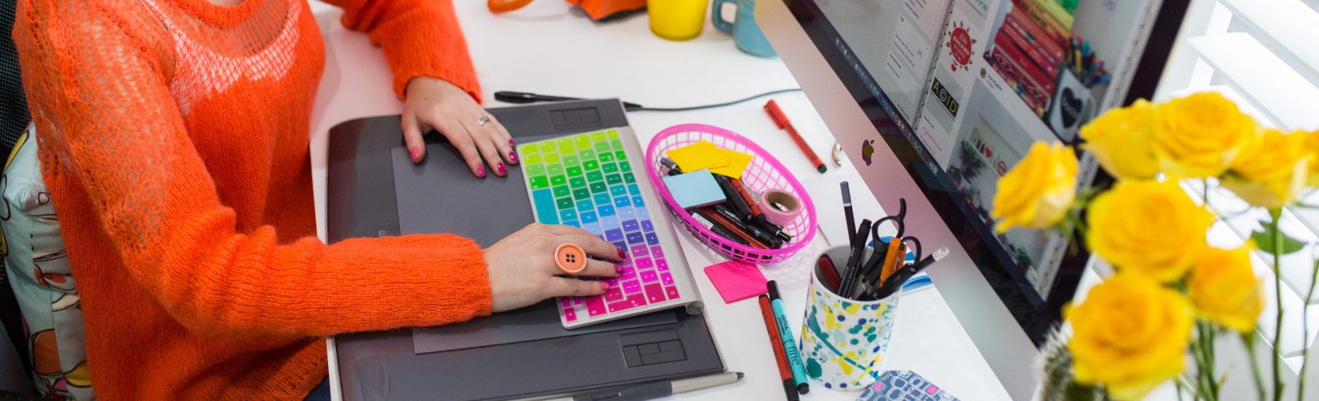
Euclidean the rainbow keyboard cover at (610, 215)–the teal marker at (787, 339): 0.25 m
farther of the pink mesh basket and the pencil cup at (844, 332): The pink mesh basket
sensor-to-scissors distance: 1.05 m
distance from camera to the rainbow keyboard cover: 1.26 m
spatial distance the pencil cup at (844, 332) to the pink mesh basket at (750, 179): 0.35 m
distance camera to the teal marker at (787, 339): 1.14 m
